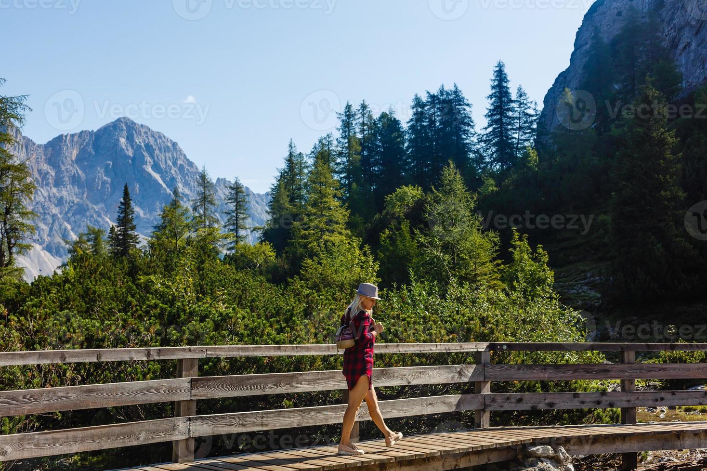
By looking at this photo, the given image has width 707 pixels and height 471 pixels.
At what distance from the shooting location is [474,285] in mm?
17906

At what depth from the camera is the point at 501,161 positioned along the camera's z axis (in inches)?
3044

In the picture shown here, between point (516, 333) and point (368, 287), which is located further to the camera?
point (516, 333)

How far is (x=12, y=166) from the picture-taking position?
3238 cm

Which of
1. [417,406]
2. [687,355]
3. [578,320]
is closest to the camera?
[417,406]

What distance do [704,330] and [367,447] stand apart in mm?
23334

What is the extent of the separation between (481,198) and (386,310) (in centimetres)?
3956

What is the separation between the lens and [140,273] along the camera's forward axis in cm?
1675

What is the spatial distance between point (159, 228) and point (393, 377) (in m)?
63.8

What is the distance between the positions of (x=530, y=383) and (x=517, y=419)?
2.11 ft

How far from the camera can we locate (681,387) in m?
14.8

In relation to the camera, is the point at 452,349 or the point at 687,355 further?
the point at 687,355

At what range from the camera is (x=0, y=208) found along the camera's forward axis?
33.4 meters

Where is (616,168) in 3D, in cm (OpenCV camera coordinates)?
(1615, -412, 3762)

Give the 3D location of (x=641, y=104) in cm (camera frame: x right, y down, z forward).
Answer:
(1613, -734, 3431)

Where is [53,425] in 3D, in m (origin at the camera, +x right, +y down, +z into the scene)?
(-4.26, 2.69, 8.72)

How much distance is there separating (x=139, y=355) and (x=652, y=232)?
31340 mm

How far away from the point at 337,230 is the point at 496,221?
1441 cm

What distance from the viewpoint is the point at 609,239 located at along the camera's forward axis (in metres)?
33.8

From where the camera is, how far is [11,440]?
475cm

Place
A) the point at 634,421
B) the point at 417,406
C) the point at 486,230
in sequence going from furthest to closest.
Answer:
the point at 486,230, the point at 634,421, the point at 417,406

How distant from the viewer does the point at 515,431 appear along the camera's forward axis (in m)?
7.70

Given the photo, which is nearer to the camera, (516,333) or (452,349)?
(452,349)
